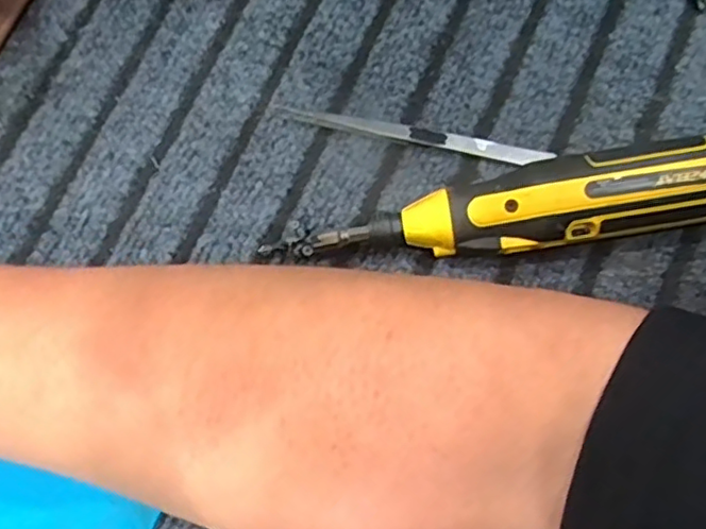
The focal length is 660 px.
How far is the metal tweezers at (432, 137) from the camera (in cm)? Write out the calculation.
Edge pixels: (276, 109), (540, 161)
True size across the line of sight ≈ 12.7 cm
Size in pixels = √((540 - 276)² + (161 - 109)²) = 269 px
Depth = focal length × true size / size in pixels = 660 × 12.7 / 269 = 31.2 cm
